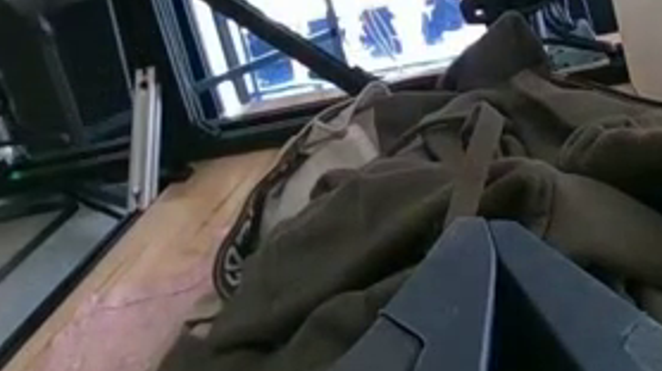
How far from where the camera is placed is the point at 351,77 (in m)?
0.79

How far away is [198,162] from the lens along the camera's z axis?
0.82m

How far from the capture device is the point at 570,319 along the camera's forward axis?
0.07m

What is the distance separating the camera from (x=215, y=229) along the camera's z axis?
0.65 metres

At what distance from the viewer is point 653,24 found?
18.60 inches

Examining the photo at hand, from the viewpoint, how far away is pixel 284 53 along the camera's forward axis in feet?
2.58

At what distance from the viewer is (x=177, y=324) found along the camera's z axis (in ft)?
1.70

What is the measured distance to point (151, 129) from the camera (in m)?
0.78

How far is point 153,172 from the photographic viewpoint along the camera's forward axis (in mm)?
761

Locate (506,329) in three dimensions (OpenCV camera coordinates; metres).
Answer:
(0.020, 0.017, 0.089)

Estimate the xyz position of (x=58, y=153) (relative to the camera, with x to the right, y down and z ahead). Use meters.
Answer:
(-0.317, -0.040, 0.940)

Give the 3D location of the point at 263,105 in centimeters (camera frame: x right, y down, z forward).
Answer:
(-7.3, -9.0, 86.5)

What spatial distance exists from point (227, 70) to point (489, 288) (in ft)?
2.56
